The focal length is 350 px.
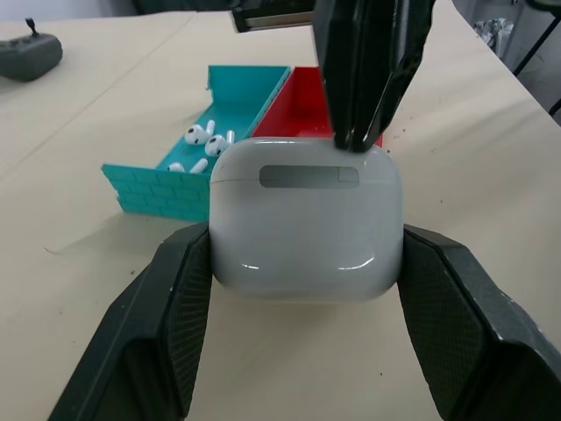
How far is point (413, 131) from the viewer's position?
27.3 centimetres

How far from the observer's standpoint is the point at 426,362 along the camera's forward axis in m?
0.076

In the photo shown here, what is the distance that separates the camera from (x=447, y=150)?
0.820 ft

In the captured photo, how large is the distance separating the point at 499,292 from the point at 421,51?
0.064 meters

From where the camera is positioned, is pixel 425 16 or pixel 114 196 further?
pixel 114 196

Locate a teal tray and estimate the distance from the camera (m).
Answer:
[197,149], 0.272 m

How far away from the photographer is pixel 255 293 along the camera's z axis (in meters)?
0.088

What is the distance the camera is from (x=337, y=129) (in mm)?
89

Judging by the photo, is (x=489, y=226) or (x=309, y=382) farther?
(x=489, y=226)

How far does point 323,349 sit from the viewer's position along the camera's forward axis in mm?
131

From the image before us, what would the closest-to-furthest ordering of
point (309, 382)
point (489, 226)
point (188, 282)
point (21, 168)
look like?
1. point (188, 282)
2. point (309, 382)
3. point (489, 226)
4. point (21, 168)

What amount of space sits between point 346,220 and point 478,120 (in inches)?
10.00

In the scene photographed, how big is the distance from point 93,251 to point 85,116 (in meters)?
0.213

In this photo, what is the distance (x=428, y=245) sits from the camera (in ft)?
0.268

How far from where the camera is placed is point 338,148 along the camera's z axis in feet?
0.299

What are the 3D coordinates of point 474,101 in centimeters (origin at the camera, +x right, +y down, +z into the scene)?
(17.5, -9.9, 30.5)

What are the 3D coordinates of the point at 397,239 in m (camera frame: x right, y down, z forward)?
(0.030, 0.007, 0.089)

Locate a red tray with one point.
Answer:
[298,110]

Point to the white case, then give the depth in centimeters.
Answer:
(305, 219), 8.8 centimeters

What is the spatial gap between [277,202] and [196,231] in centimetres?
2.3
